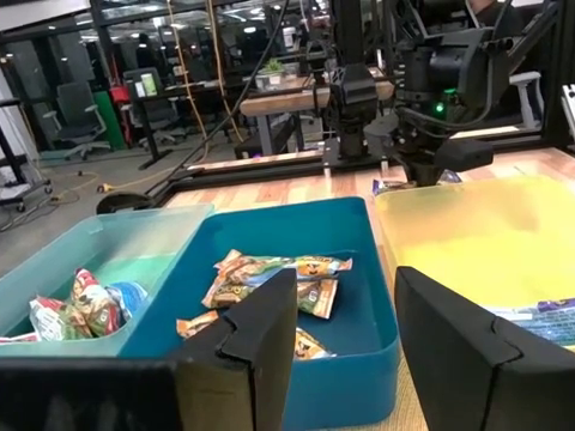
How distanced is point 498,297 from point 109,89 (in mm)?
4780

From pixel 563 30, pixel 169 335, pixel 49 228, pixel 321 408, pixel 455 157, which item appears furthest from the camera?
pixel 49 228

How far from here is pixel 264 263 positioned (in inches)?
16.29

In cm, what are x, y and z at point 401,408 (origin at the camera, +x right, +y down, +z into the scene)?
(7.8, 13.2, 25.8)

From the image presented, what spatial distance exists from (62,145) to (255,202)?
15.960 ft

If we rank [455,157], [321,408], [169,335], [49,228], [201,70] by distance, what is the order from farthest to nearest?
[201,70] > [49,228] > [455,157] > [169,335] > [321,408]

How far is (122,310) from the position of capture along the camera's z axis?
1.274ft

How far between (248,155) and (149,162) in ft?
6.973

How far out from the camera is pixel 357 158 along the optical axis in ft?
2.401

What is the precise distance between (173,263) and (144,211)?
0.592 feet

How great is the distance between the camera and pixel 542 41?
0.637 meters

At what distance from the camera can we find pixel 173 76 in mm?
4260

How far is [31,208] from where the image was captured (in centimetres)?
380.4

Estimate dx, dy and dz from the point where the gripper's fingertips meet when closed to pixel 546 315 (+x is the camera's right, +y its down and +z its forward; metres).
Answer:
(0.177, 0.055, 0.168)

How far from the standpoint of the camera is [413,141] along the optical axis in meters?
0.457

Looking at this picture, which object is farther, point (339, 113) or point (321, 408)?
point (339, 113)

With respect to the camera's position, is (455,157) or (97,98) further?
(97,98)

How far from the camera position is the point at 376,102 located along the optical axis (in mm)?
678

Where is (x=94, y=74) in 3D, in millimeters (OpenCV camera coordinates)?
(-2166, -1582, 4496)

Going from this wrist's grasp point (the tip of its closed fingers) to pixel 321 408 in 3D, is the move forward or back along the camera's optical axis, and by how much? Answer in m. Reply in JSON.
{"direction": "forward", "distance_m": 0.131}

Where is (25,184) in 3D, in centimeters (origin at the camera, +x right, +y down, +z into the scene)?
(-249.8, -29.2, 385.9)

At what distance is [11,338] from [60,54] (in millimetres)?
4991

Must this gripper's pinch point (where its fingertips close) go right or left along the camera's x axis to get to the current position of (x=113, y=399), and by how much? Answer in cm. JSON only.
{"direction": "left", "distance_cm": 3.3}

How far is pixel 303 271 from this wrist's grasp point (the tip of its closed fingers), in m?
0.275

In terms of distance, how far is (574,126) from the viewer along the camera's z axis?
607 millimetres

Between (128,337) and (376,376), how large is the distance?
0.174 m

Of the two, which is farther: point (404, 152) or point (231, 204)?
point (231, 204)
